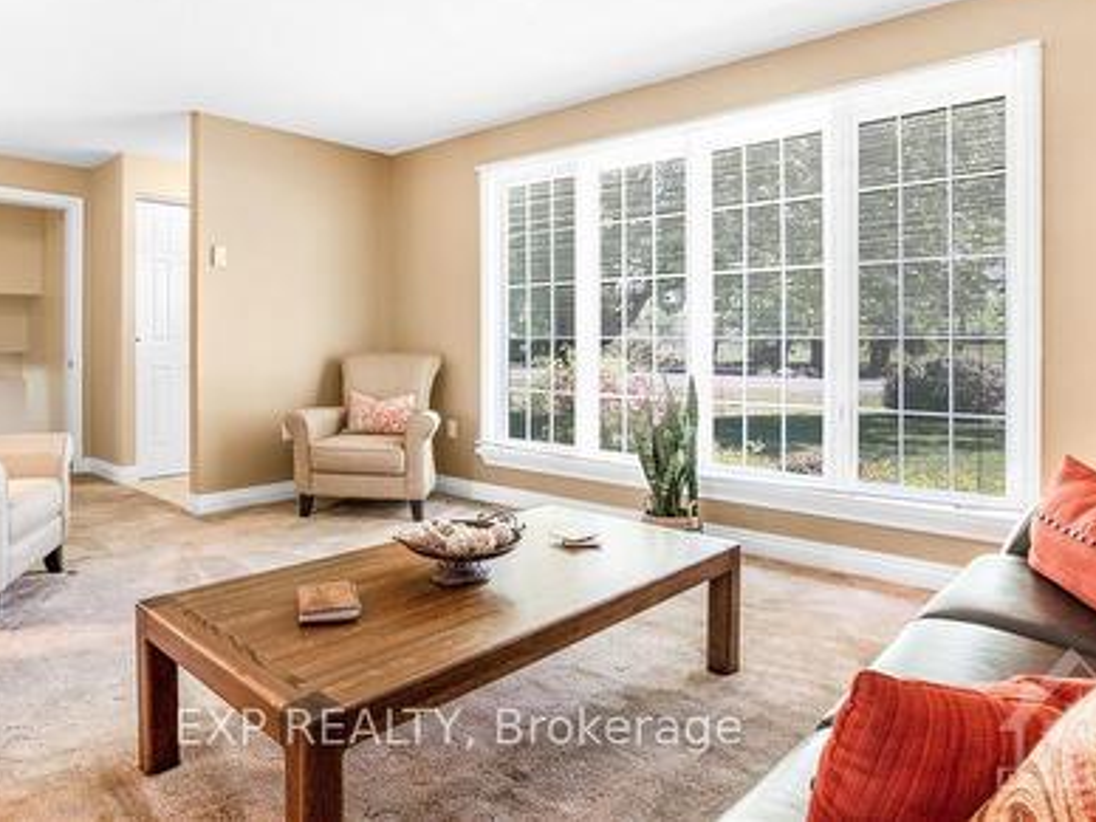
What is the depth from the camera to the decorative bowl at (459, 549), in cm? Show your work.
Edges: (394, 540), (524, 528)
Real size across the view ≈ 33.8 cm
Size in the image = √((524 - 394)² + (540 - 528)²) = 131 px
Focal length ≈ 710 px
Distance = focal length × real size / size in the image = 710 × 33.8 / 131 = 183.2 cm
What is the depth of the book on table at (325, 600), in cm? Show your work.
Edges: (296, 606), (361, 601)
Real size across the view ≈ 14.8 cm
Size in the image = √((361 - 296)² + (606 - 601)²) = 65 px
Distance = focal length × real size / size in the image = 710 × 14.8 / 65 = 161.7 cm
